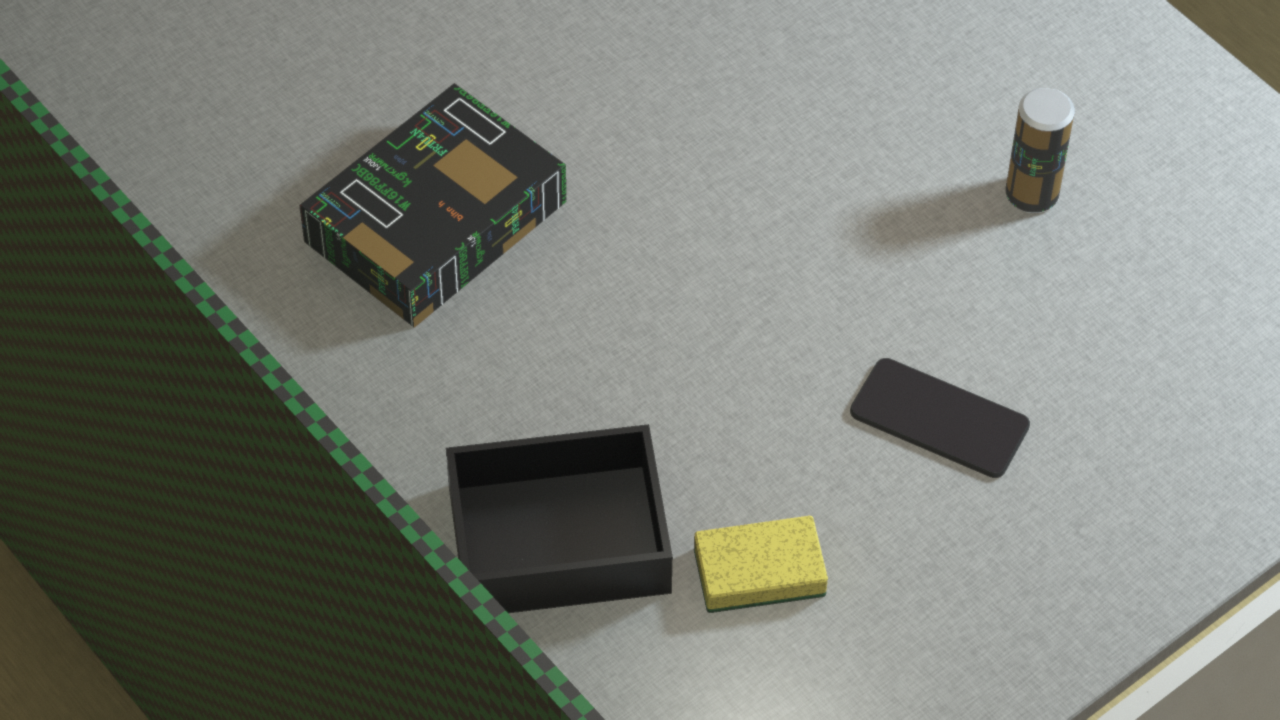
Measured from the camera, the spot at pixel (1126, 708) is 2.63m away.
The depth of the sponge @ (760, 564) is 2.81m.
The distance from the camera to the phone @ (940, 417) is 2.93m.
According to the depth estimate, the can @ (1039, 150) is 3.00m from the camera.
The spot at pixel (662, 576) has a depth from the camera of 2.80m.
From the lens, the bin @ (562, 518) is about 2.86m away.
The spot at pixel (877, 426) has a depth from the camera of 2.92m.
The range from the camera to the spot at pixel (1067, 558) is 2.85m.
